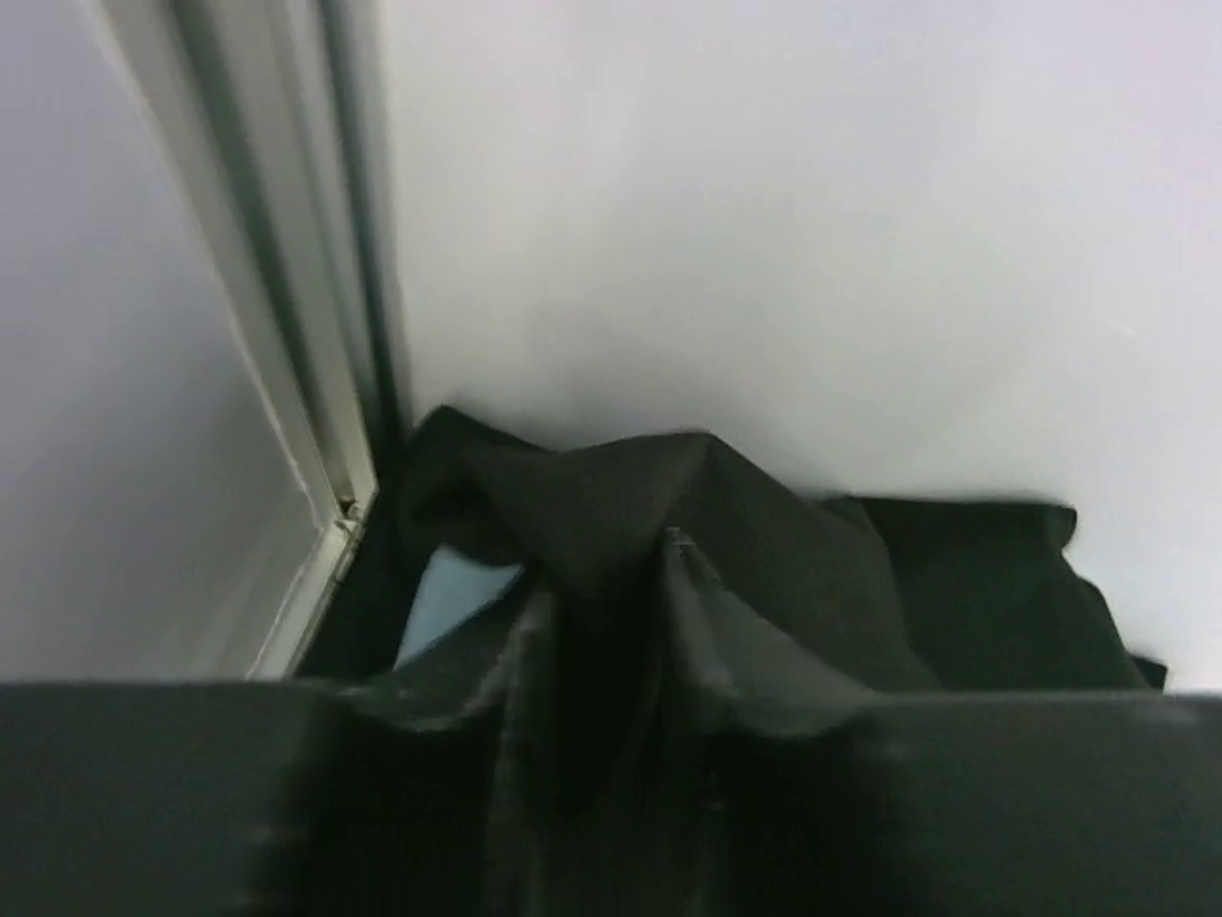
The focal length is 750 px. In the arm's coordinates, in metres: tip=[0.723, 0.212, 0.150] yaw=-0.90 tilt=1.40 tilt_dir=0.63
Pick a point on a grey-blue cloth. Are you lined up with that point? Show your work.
Grey-blue cloth: at (455, 583)
Where the gripper would land if lowered vertically: (613, 554)
Error right in the picture ~ -0.032 m
Error up in the picture ~ 0.010 m (measured in the arm's xy plane; from this camera angle, the point appears below the landing spot)
Picture right, in the arm's axes = (cos(yaw), sin(yaw)) = (cos(-0.90), sin(-0.90)) = (0.622, -0.783)
Picture up, in the arm's axes = (-sin(yaw), cos(yaw)) = (0.783, 0.622)
Move = error right * picture right + error up * picture up = -0.032 * (0.622, -0.783) + 0.010 * (0.783, 0.622) = (-0.012, 0.031) m
New position = tip + move = (0.723, 0.212) + (-0.012, 0.031) = (0.711, 0.243) m
Distance to move = sqrt((-0.012)**2 + 0.031**2) = 0.033 m
Lined up (within 0.02 m)? 0.033 >= 0.02, so no
